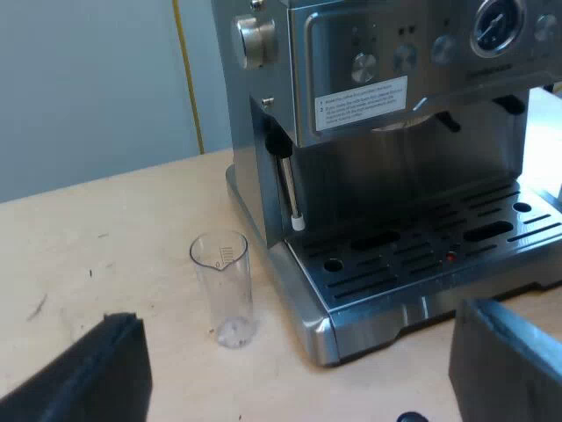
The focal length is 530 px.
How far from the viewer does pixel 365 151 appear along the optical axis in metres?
0.54

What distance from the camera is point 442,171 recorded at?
1.938 feet

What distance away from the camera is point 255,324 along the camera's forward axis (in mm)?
545

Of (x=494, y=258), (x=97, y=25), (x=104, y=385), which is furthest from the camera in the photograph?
(x=97, y=25)

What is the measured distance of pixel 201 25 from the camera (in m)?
1.23

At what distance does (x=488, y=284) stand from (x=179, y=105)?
0.97 metres

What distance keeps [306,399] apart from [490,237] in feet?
0.81

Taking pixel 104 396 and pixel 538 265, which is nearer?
pixel 104 396

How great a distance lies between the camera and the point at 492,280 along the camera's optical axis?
517 mm

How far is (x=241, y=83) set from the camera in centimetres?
49.5

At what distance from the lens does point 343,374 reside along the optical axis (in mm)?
497

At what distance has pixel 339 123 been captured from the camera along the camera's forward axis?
14.91 inches

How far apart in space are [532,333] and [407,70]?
30.7 cm

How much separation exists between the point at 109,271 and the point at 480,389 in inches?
23.04

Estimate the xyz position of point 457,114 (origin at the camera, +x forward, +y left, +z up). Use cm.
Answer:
(55.1, -17.4, 11.3)

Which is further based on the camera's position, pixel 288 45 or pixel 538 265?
pixel 538 265

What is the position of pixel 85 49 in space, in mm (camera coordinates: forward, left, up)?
(1146, 432, 373)

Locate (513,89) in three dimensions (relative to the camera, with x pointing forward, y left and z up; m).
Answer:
(0.416, -0.174, 0.105)

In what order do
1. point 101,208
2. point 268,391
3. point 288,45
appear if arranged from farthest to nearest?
point 101,208
point 268,391
point 288,45

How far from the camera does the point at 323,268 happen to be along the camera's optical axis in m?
0.53

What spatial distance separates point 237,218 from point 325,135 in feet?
1.10

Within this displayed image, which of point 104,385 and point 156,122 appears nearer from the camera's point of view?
point 104,385
